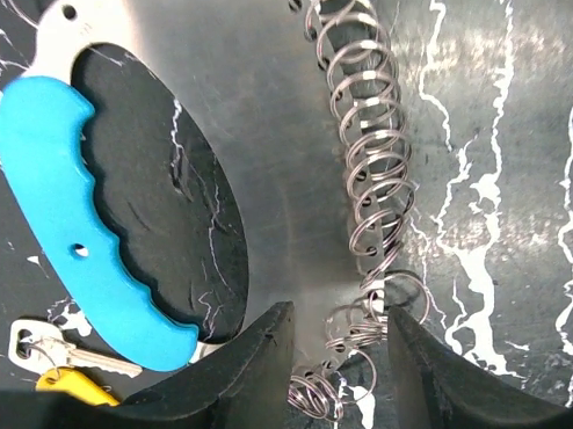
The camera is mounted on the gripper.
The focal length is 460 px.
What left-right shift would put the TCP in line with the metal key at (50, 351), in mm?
121 to the left
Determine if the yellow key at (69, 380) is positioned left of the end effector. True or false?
True.
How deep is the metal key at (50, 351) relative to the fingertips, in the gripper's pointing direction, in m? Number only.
0.008
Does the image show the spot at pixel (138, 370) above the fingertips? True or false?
False.
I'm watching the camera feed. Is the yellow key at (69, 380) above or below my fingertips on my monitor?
Below.
